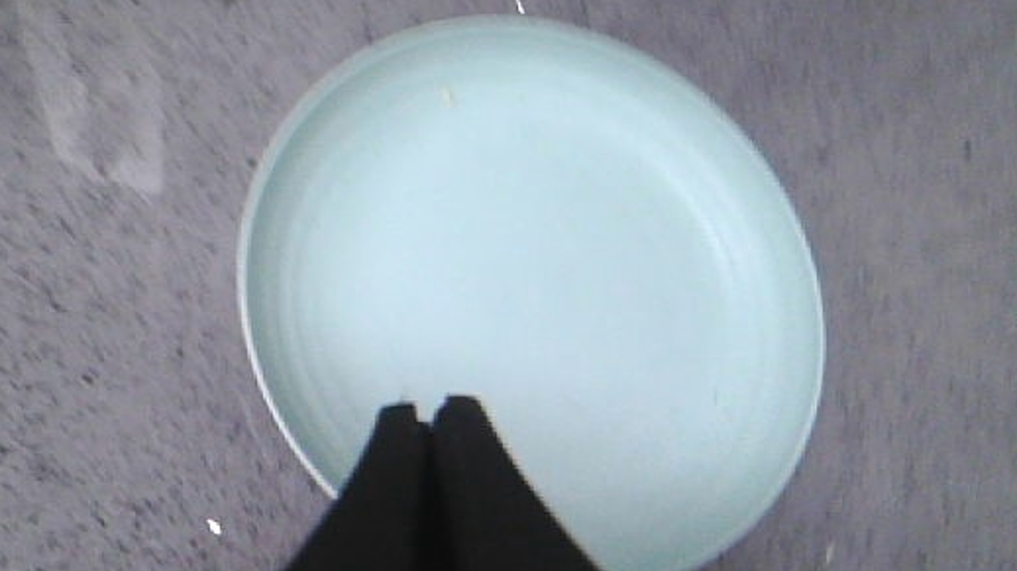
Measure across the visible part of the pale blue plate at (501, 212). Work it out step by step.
True span ~ 20.0 cm
Edges: (250, 194), (819, 378)
Span in the image = sqrt((819 - 250)**2 + (378 - 194)**2) = 598 px
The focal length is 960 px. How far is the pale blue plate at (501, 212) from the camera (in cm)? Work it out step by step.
Depth = focal length * true span / span in the image = 960 * 20.0 / 598 = 32.1 cm
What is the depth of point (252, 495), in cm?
29.3
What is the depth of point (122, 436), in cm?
29.0
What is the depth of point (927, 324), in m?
0.38
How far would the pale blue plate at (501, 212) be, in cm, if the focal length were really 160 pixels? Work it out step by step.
Depth = focal length * true span / span in the image = 160 * 20.0 / 598 = 5.4 cm
